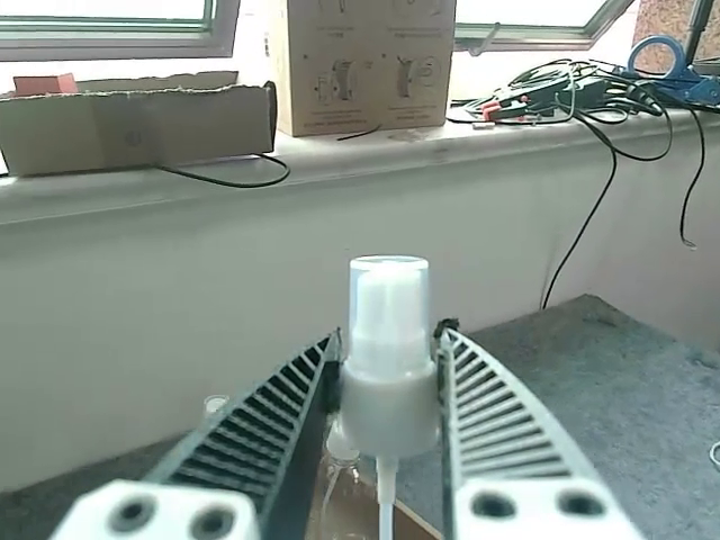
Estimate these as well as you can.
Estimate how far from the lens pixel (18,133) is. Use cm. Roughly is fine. 33 centimeters
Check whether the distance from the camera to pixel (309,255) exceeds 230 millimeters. yep
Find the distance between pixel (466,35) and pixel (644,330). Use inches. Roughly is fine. 29 inches
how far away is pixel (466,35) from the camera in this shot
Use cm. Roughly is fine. 110 centimeters
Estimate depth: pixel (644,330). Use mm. 695 millimeters
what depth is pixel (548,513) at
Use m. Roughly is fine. 0.07 meters
